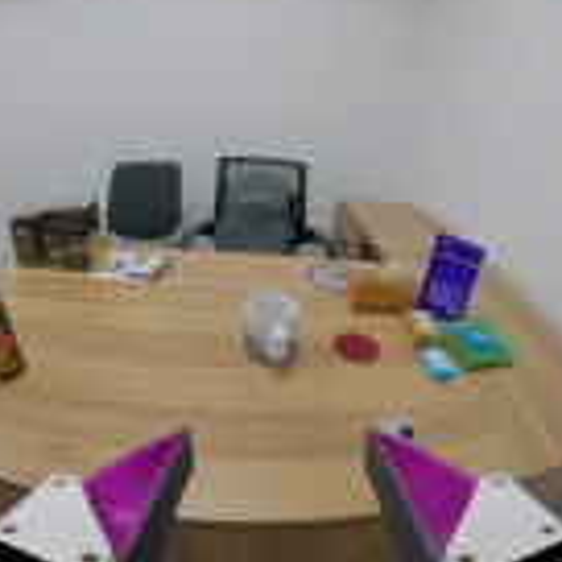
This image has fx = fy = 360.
the spot at (x=378, y=68) or the spot at (x=365, y=514) in front	The spot at (x=365, y=514)
depth to the spot at (x=311, y=435)	483 millimeters
the spot at (x=179, y=320) depth estimate	698 millimeters
